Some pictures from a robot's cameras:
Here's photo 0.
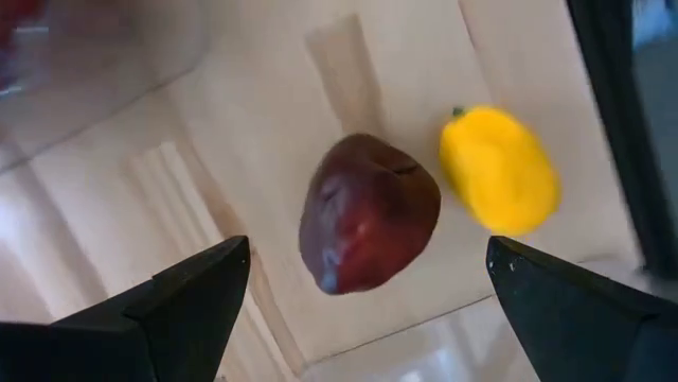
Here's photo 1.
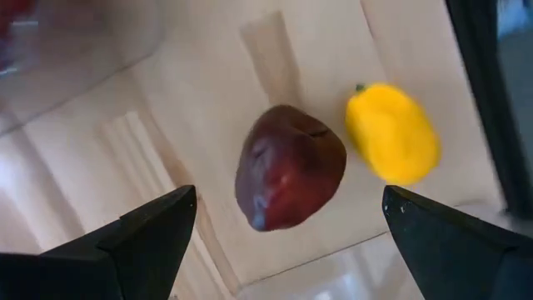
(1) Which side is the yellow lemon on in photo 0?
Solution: Right.
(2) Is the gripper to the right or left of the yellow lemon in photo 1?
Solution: Left.
